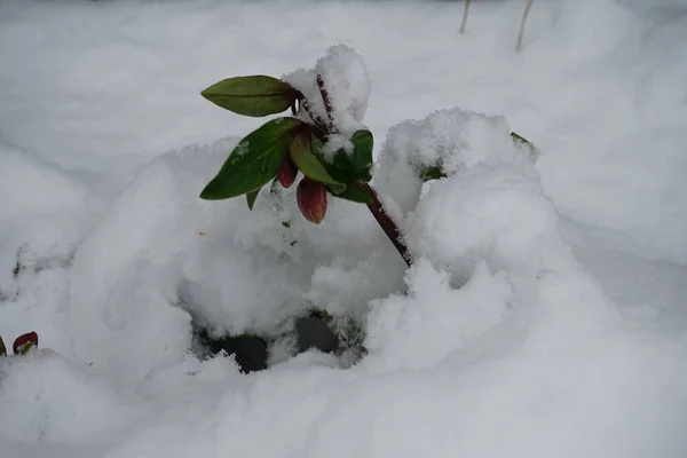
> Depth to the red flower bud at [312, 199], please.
It's about 496mm away.
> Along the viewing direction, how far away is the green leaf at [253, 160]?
I'd say 468mm.
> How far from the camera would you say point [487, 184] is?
521mm or so.
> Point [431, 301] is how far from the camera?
About 498mm.
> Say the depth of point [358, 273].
I'd say 571mm.
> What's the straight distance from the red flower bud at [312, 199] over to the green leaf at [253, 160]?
roughly 46mm
